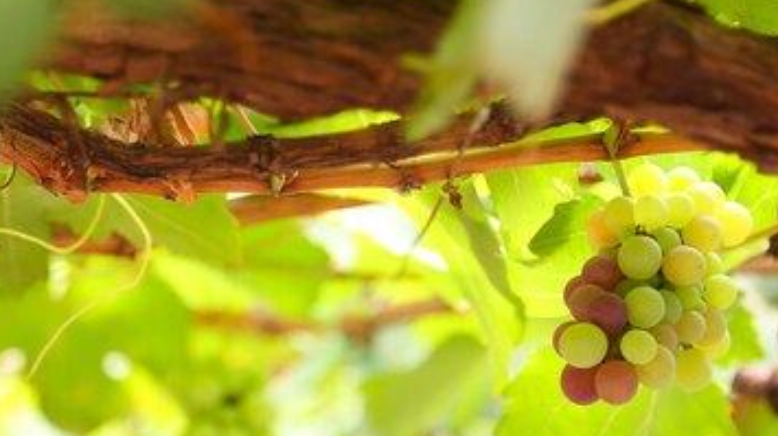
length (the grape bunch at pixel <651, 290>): 10.4 cm
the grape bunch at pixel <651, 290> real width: 6.4 cm
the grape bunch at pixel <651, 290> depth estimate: 89.7 cm
